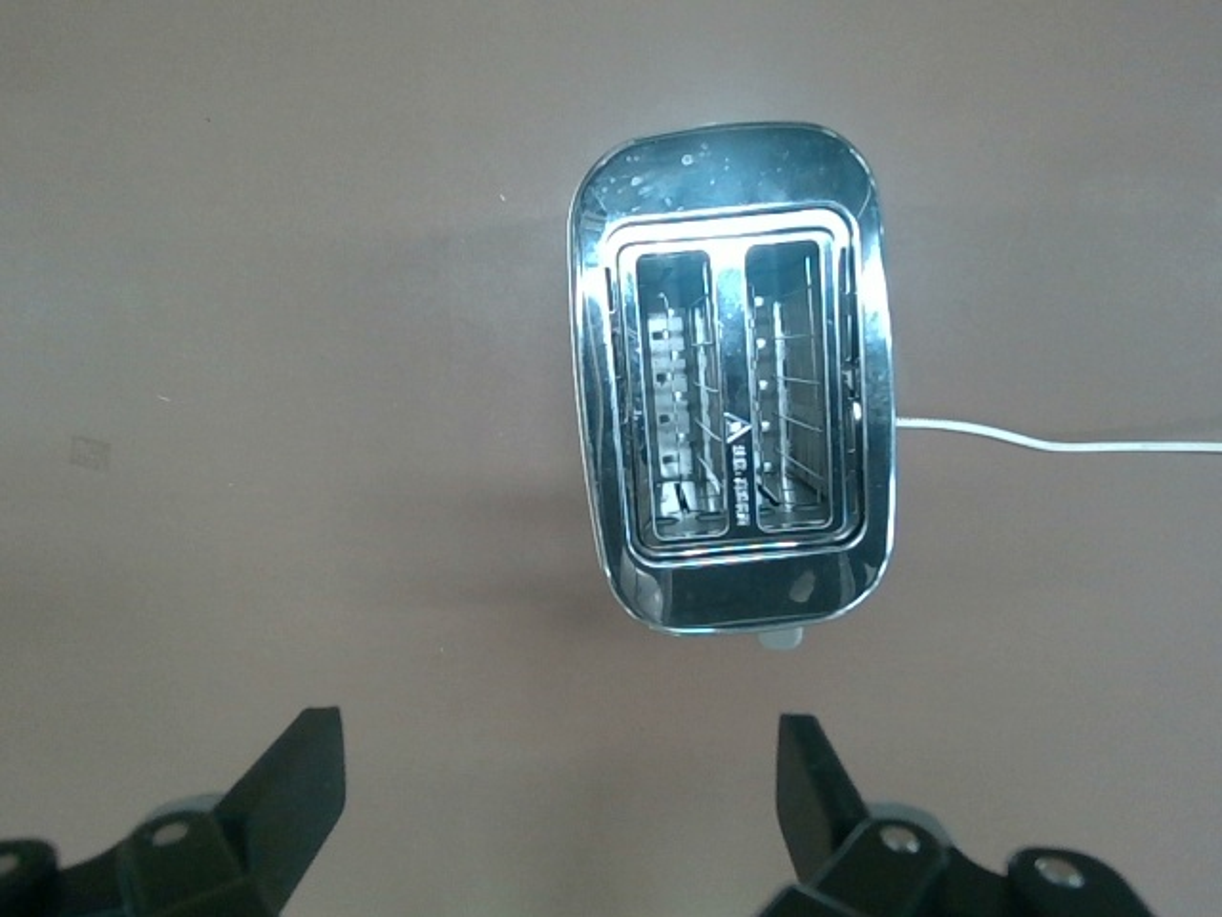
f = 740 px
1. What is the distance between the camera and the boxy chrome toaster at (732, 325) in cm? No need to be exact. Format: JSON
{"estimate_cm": 36}
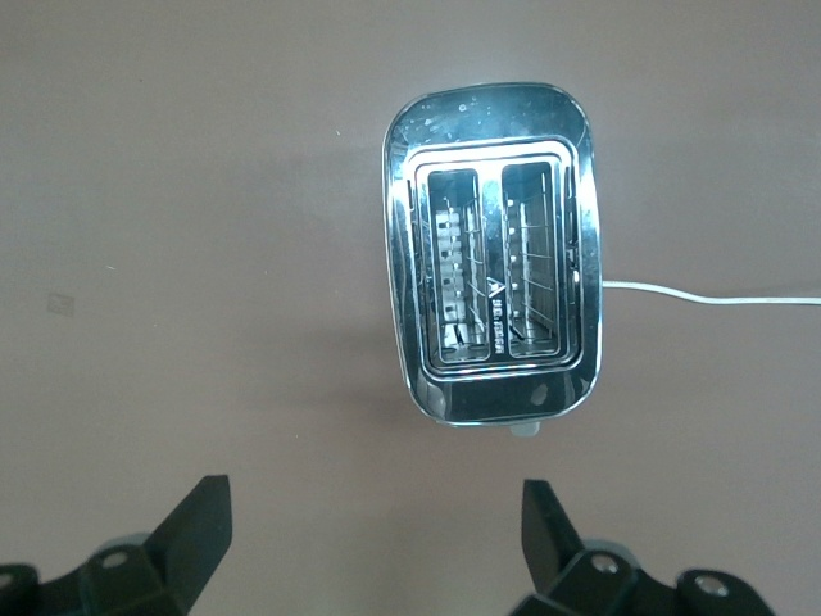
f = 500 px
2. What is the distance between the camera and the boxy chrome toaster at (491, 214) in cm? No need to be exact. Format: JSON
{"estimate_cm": 36}
